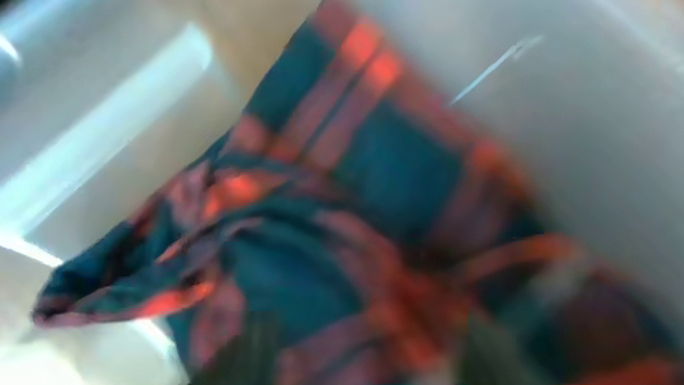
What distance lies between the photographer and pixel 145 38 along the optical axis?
259 mm

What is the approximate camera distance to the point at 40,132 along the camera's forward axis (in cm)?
24.5

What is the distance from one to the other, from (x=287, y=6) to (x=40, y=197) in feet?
0.518

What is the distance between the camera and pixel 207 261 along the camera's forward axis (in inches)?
7.33

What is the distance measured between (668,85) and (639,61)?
2.3 centimetres

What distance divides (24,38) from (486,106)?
246 mm

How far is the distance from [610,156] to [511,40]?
0.088m

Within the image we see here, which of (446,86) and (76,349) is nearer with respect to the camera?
(76,349)

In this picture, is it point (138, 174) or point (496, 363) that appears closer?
point (496, 363)

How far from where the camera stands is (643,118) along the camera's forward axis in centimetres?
27.8

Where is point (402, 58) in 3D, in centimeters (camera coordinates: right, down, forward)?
(3.4, -7.5, 27.1)

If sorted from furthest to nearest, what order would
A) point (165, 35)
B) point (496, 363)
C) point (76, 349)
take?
1. point (165, 35)
2. point (76, 349)
3. point (496, 363)

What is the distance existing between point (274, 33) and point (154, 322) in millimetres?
158

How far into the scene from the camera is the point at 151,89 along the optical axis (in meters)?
0.254

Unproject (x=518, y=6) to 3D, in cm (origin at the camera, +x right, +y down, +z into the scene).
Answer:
(10.7, -11.2, 28.5)

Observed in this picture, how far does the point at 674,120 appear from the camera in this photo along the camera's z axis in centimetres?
28.0

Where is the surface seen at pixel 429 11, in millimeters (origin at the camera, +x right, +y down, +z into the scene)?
(51, -106, 278)

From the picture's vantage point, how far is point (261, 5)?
0.269m

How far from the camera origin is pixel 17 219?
0.775 feet

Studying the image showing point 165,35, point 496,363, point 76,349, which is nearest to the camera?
point 496,363

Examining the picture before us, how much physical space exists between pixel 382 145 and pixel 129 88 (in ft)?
0.440

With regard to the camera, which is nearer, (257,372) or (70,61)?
(257,372)

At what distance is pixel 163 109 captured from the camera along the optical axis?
0.829 feet
